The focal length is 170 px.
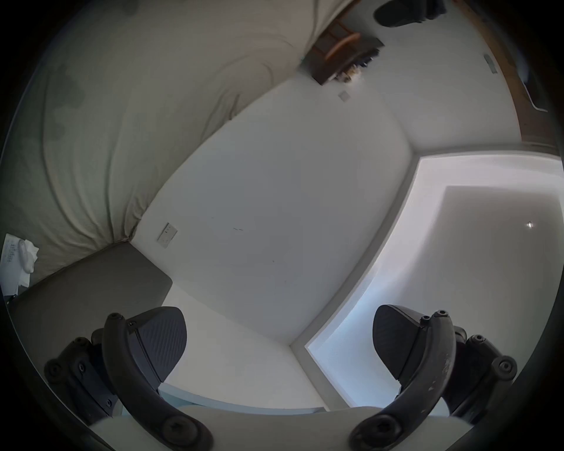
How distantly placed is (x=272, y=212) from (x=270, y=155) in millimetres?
457

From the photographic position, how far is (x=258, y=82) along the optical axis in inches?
34.03

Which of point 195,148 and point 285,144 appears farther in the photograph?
point 285,144

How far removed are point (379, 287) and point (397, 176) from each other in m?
1.45

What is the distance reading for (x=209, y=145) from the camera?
1.08m

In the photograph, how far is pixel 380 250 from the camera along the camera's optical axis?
1.60 metres

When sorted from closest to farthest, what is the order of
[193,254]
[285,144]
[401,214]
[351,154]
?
[193,254] < [285,144] < [351,154] < [401,214]

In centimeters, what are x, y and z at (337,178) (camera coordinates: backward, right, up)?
(-149.0, 53.0, 44.5)

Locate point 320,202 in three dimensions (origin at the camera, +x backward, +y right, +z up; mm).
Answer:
(-1454, 341, 206)

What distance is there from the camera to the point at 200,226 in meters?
1.14

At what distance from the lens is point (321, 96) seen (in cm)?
133.6

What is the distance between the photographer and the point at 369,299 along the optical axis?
64.61 inches

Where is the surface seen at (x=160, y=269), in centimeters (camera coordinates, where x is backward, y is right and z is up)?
(-101.8, -92.4, -33.1)

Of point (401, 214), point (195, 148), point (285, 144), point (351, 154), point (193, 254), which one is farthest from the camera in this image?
point (401, 214)

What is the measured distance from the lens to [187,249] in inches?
43.95

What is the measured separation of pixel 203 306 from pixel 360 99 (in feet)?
9.02

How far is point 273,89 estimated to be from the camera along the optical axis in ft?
3.85

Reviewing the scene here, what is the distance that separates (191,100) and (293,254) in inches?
51.20

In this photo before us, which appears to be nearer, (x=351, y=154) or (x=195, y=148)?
(x=195, y=148)

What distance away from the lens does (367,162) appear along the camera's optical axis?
160.4 cm

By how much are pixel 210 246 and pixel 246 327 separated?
837 millimetres

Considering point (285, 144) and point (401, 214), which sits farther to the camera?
point (401, 214)

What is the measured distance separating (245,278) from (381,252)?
4.795 feet
